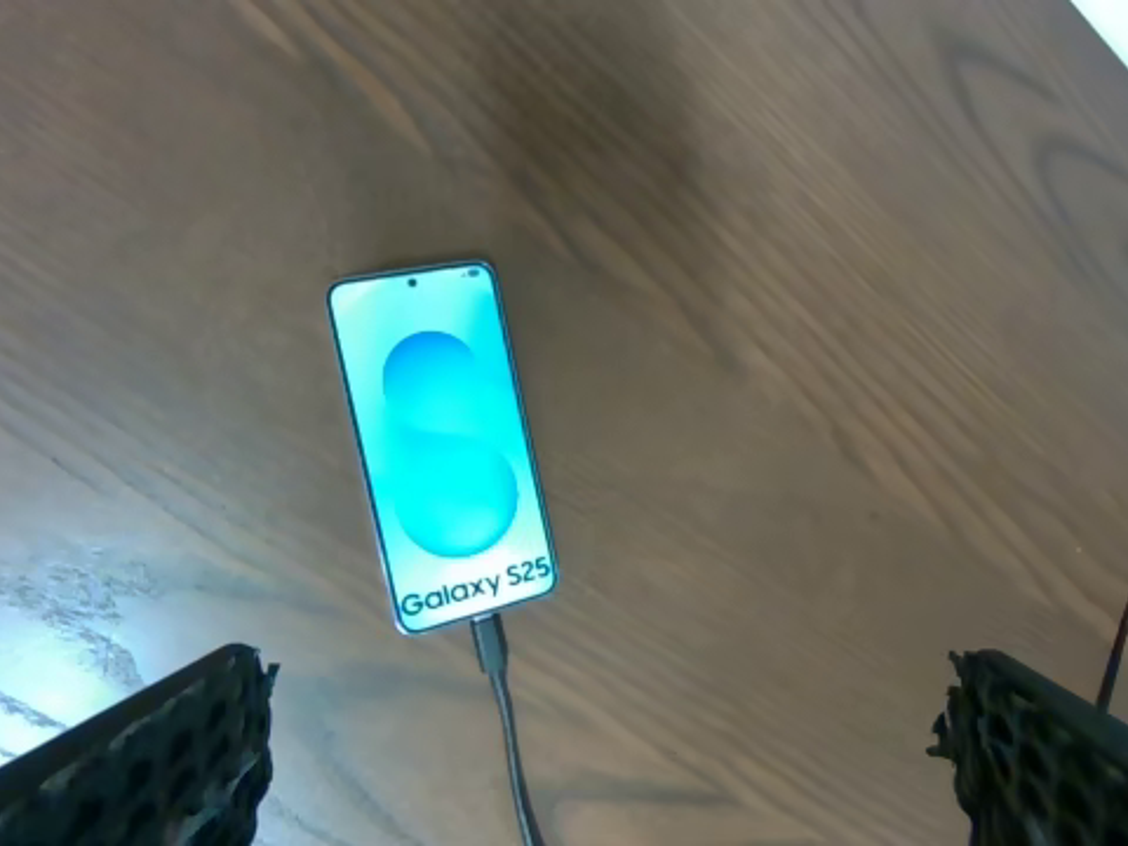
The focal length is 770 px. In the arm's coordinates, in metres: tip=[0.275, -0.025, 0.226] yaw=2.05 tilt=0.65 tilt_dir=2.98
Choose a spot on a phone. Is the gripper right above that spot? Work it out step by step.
Phone: at (417, 318)
Spot straight below the gripper: (362, 534)
Gap right in the image ≈ 0.018 m
Gap up in the image ≈ 0.087 m
Image right, in the arm's axes = (cos(yaw), sin(yaw)) = (cos(2.05), sin(2.05)) = (-0.461, 0.887)
Image up, in the arm's axes = (-sin(yaw), cos(yaw)) = (-0.887, -0.461)
Move = gap right * image right + gap up * image up = 0.018 * (-0.461, 0.887) + 0.087 * (-0.887, -0.461) = (-0.085, -0.024) m
New position = tip + move = (0.275, -0.025) + (-0.085, -0.024) = (0.190, -0.049) m
Length of the move = sqrt((-0.085)^2 + (-0.024)^2) = 0.088 m
Lined up (within 0.02 m)? 0.088 >= 0.02, so no
